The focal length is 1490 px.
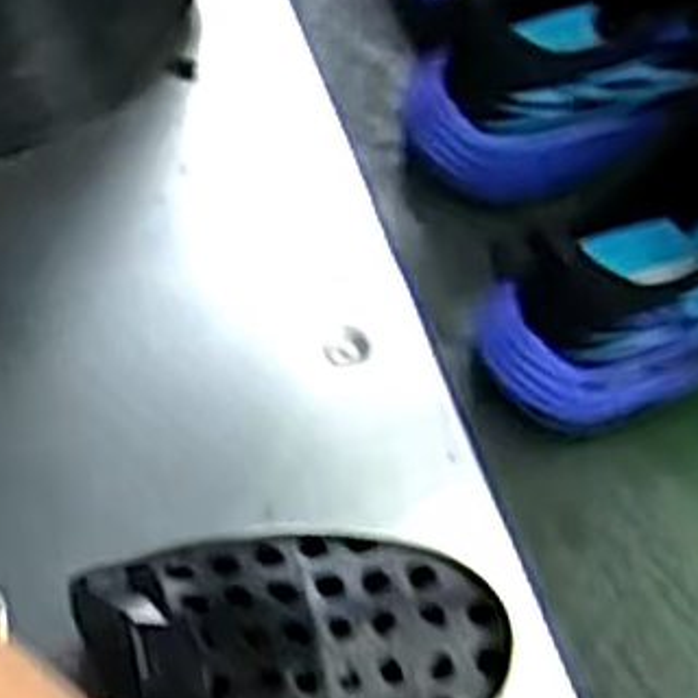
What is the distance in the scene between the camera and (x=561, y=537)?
58.4 cm

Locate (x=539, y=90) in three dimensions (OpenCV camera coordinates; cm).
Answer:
(7.4, -10.0, 61.3)

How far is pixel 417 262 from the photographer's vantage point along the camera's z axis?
65.4 cm

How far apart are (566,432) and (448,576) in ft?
0.520

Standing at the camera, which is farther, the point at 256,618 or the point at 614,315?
the point at 614,315

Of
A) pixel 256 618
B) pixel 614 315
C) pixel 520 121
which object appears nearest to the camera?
pixel 256 618

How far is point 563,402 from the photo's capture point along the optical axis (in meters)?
0.576

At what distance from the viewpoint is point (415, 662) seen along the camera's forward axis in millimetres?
428

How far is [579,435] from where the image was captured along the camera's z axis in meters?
0.599

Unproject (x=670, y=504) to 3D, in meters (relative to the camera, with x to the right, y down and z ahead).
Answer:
(0.127, 0.062, 0.598)

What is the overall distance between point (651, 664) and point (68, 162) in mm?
313

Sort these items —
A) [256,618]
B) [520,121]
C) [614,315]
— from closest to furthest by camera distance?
1. [256,618]
2. [614,315]
3. [520,121]

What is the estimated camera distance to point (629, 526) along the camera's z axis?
1.928 feet

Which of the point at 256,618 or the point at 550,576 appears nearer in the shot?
the point at 256,618

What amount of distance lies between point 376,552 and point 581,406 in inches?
6.16

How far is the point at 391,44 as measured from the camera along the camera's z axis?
696 mm

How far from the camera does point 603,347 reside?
56.3 cm

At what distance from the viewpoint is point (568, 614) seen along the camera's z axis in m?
0.569

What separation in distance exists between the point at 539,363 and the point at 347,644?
7.15 inches

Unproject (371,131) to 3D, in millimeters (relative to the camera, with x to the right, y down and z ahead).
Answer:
(9, -94, 673)

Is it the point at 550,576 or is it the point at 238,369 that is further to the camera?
the point at 238,369

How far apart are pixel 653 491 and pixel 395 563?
7.22 inches

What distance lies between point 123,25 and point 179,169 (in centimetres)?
6.2
